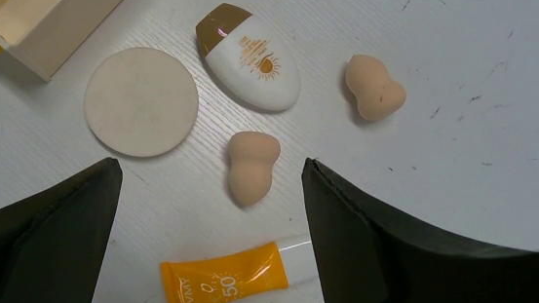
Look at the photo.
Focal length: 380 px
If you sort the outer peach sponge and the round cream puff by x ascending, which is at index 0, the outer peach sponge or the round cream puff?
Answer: the round cream puff
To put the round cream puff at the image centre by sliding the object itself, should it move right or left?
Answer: right
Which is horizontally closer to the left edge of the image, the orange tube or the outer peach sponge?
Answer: the orange tube
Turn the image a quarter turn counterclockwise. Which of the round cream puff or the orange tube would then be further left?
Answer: the round cream puff
